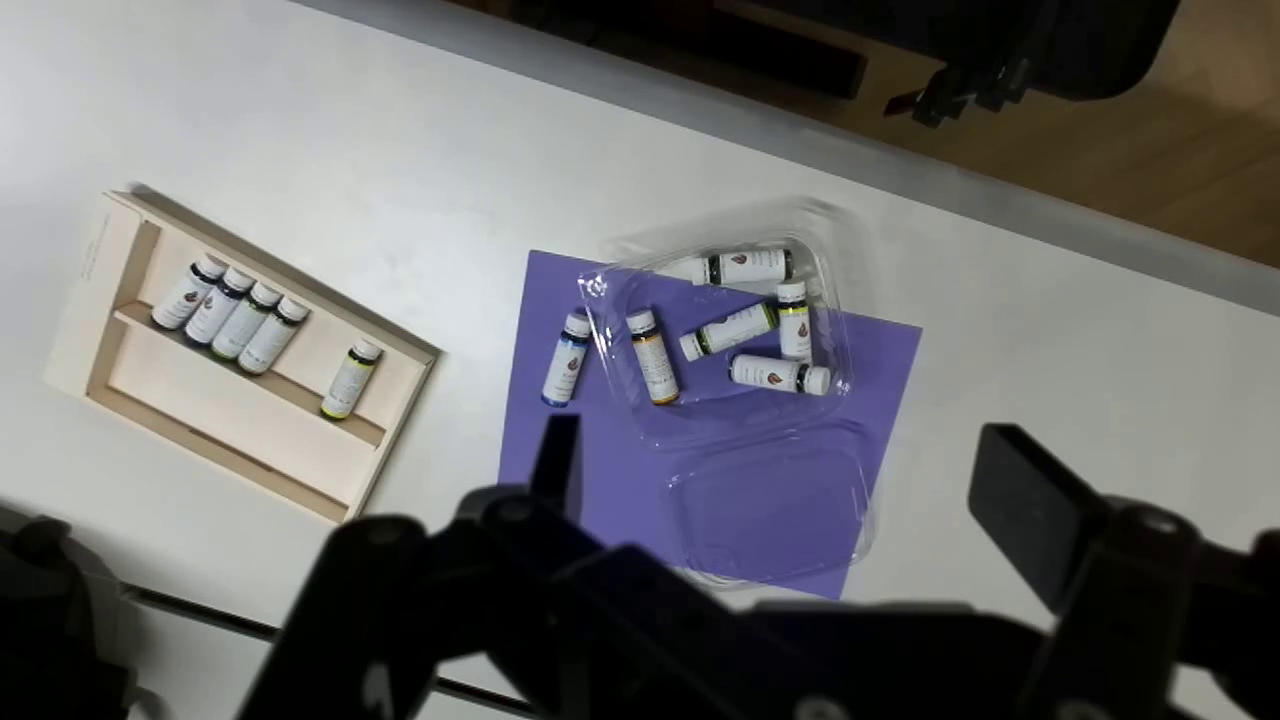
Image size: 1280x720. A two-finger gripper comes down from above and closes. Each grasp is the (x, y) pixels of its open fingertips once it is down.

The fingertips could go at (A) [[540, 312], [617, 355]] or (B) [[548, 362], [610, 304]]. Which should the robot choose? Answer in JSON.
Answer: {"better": "A", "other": "finger_hits_object"}

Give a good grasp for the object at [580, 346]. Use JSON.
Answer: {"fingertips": [[546, 343], [597, 362]]}

